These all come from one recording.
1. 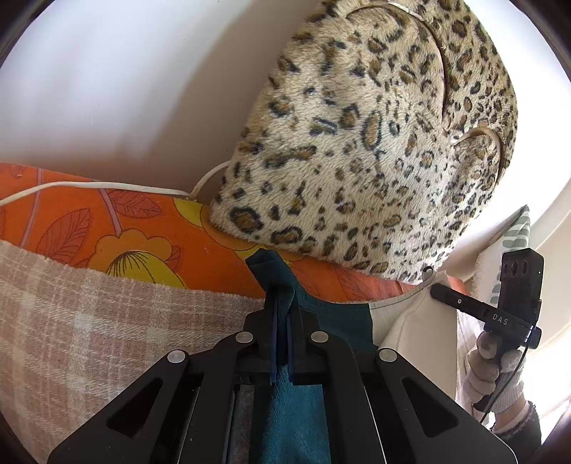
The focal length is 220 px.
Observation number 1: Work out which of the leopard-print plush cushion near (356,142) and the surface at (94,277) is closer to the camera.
The surface at (94,277)
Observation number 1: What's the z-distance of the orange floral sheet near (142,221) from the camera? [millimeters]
144 millimetres
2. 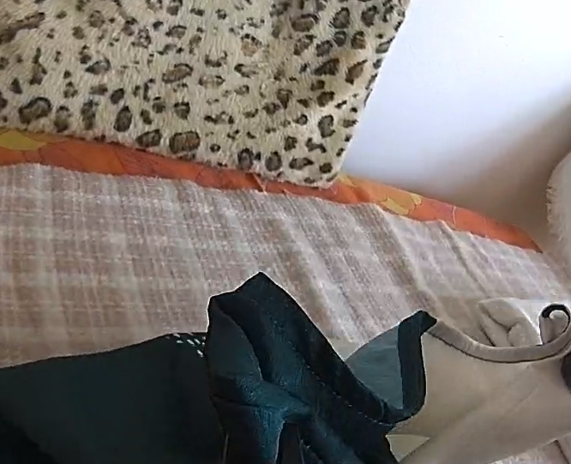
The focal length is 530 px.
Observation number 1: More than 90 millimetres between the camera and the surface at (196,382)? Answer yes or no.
No
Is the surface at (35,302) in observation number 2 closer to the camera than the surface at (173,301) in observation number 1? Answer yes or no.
No
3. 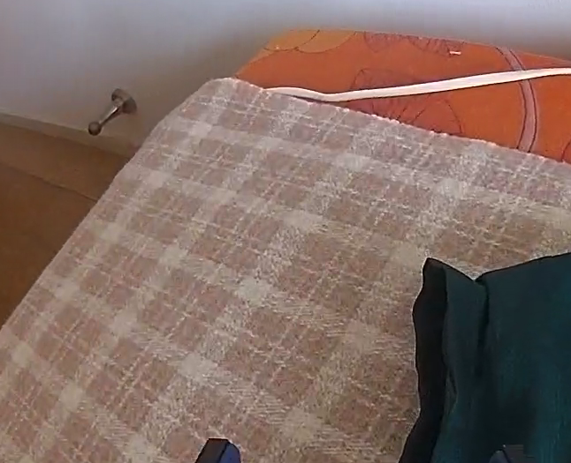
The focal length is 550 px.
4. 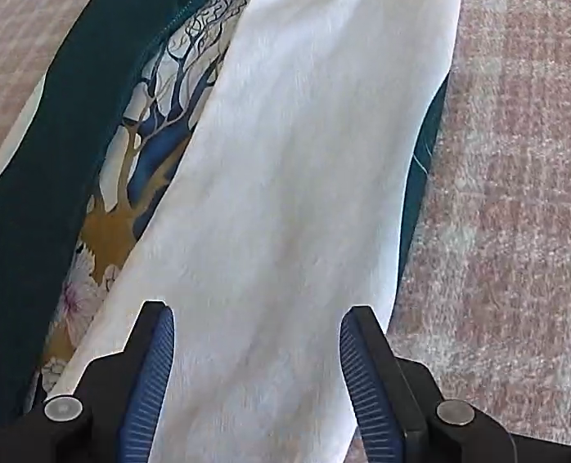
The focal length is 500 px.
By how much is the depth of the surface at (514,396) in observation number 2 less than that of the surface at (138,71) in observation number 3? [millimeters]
499 millimetres
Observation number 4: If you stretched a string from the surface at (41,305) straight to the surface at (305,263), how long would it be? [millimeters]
123 millimetres
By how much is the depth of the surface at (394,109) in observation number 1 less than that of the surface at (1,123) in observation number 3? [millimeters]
1100 millimetres
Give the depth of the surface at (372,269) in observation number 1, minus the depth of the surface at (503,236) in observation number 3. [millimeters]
39 millimetres
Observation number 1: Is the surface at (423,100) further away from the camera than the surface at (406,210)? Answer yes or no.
No
